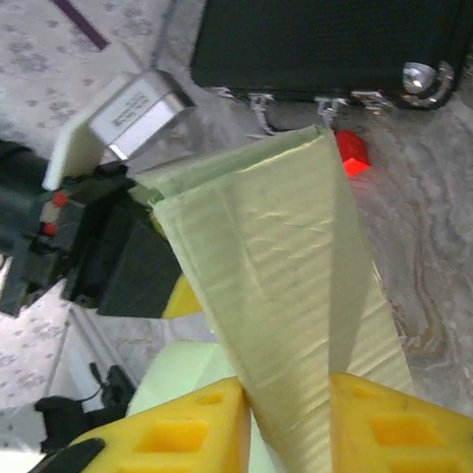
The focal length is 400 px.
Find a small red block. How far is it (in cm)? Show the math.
Location: (352, 152)
Opposite edges: (348, 131), (359, 173)
Span in pixels = √((359 - 348)² + (173 - 131)²) = 43 px
Physical span ≈ 3.9 cm
Distance = focal length × physical span / span in pixels = 400 × 3.9 / 43 = 36.3 cm
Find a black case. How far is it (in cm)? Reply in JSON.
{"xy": [335, 42], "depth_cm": 31.0}
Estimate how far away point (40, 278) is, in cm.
17.7
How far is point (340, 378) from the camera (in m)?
0.086
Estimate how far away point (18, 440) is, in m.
0.419
